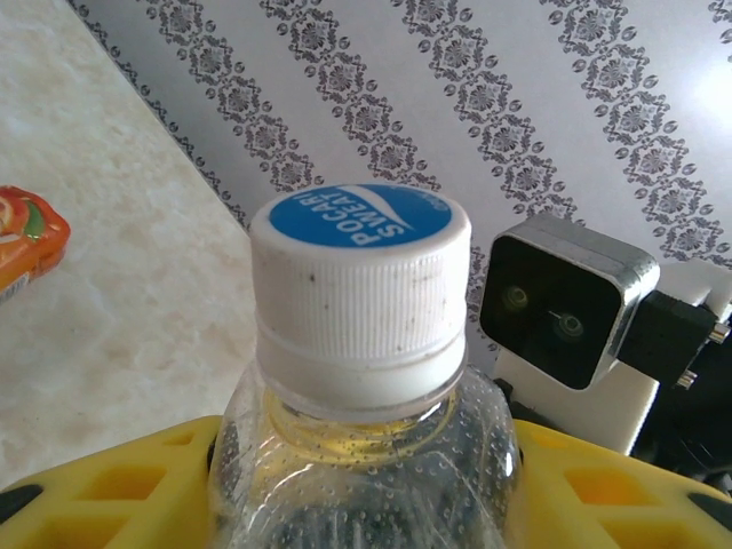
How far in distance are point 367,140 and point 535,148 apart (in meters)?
0.21

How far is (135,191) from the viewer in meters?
0.47

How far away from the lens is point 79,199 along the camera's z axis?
407 mm

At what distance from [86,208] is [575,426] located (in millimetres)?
427

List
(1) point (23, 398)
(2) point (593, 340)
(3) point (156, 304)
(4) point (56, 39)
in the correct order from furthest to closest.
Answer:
(4) point (56, 39), (3) point (156, 304), (1) point (23, 398), (2) point (593, 340)

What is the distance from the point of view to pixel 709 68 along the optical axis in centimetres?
49.2

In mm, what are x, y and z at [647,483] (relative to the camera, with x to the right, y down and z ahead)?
(44, 31, 68)

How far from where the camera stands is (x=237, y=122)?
620mm

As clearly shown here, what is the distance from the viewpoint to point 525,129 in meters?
0.56

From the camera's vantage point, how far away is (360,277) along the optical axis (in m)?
0.05

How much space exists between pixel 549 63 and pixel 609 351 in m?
0.50

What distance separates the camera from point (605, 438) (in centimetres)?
16.0

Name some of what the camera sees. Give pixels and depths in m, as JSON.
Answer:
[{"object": "white cap", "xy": [360, 275], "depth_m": 0.052}]

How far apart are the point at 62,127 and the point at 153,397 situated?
27.5 cm

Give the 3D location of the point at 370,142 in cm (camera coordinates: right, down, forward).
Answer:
(1.5, -18.1, 59.8)

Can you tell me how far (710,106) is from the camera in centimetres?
50.8

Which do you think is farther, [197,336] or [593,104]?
[593,104]

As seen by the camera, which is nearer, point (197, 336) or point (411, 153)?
point (197, 336)
